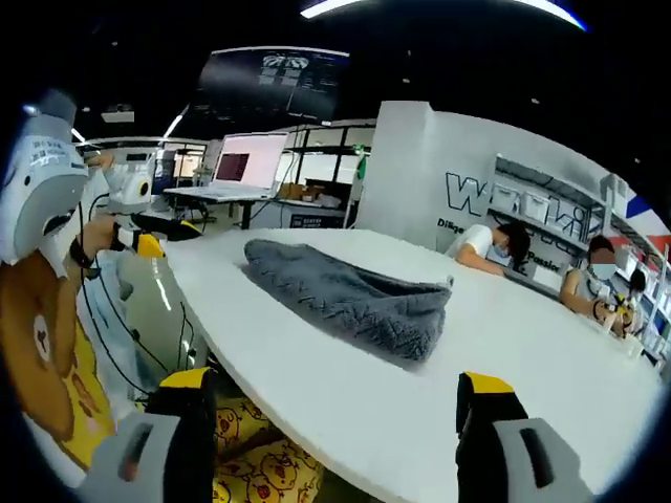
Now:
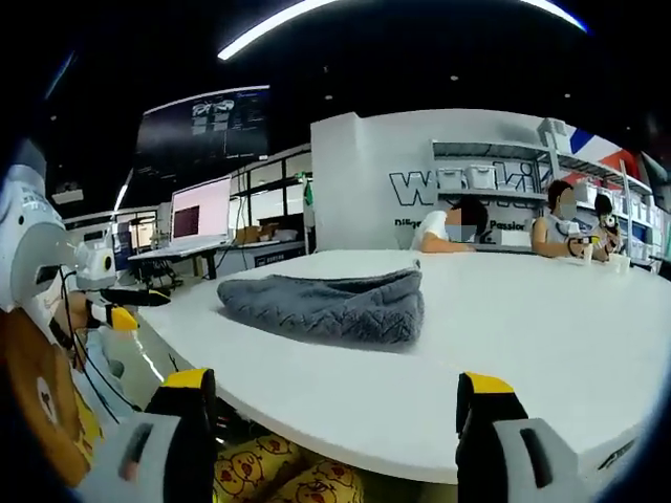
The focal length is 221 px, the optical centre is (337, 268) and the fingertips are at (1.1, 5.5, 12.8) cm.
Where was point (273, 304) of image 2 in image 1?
[297, 279]
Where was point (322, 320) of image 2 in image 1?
[341, 313]
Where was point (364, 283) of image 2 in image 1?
[393, 284]
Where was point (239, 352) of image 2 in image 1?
[250, 320]
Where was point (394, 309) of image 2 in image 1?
[414, 325]
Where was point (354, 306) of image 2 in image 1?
[377, 309]
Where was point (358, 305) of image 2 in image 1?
[380, 309]
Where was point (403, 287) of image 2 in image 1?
[429, 302]
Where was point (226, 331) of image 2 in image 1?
[244, 292]
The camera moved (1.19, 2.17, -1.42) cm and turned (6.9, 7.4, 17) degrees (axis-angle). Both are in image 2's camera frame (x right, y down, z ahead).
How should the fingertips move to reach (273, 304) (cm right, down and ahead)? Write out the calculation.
Match in image 1: (297, 279)
Lens distortion: too large to triangulate
Depth by eye: about 33.7 cm
Right of the camera: about -10.2 cm
Down from the camera: about 5.7 cm
Offset = (right, down, depth) - fingertips = (-10.2, 5.7, 33.7) - (1.1, 5.5, 12.8) = (-11.3, 0.2, 20.9) cm
Between the fingers? no
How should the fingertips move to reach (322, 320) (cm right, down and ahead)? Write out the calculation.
Match in image 1: (341, 313)
Lens distortion: small
With the camera's turn undone = (341, 313) rotated by (-6.9, -7.4, -17) degrees = (330, 342)
Parallax in y = 342 - 320 = 22 px
Pixels from centre = 342 - 268 = 74 px
Depth = (focal length * move down - pixels from centre * move ahead) / parallax = (221 * 2.17 - 74 * (-1.42)) / 22 = (479.57 - (-105.08)) / 22 = 584.65 / 22 = 26.6 cm
Right of the camera = (x - centre x) * depth / focal length = (322 - 337) * 26.6 / 221 = -1.8 cm
Down from the camera = (y - centre y) * depth / focal length = (320 - 268) * 26.6 / 221 = 6.3 cm
Offset = (right, down, depth) - fingertips = (-1.8, 6.3, 26.6) - (1.1, 5.5, 12.8) = (-2.9, 0.8, 13.8) cm
Between the fingers? no
